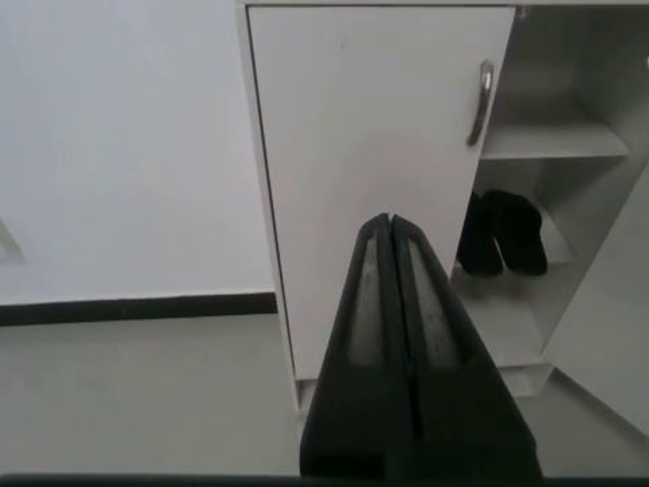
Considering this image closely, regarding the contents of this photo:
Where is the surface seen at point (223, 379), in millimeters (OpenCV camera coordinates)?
(-225, 307, 1012)

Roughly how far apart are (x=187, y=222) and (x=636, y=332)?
84.5 centimetres

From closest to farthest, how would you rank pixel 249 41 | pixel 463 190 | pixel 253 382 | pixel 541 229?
pixel 249 41 < pixel 463 190 < pixel 541 229 < pixel 253 382

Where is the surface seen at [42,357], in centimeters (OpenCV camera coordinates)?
(-64.9, 26.5, 106.2)

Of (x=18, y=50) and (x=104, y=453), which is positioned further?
(x=104, y=453)

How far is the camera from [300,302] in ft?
2.210

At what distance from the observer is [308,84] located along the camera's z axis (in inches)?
17.64

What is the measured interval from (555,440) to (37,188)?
1.158 meters

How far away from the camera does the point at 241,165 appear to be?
2.793ft

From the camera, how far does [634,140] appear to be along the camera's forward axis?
59.9 centimetres

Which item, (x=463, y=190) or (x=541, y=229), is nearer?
(x=463, y=190)

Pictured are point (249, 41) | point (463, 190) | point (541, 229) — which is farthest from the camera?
point (541, 229)

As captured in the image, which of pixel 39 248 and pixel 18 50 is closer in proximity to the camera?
pixel 18 50

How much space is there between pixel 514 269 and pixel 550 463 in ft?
1.465

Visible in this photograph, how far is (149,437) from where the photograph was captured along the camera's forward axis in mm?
929

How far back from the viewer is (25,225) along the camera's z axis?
93.0 cm

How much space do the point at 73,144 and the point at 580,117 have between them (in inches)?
34.05

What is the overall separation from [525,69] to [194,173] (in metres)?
0.627

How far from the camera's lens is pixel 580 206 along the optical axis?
73.9cm

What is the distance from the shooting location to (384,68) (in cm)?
44.3

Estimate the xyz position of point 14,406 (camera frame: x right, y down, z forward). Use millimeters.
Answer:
(-663, 350, 987)

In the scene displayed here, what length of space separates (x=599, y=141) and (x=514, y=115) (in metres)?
0.129

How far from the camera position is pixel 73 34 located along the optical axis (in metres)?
0.698
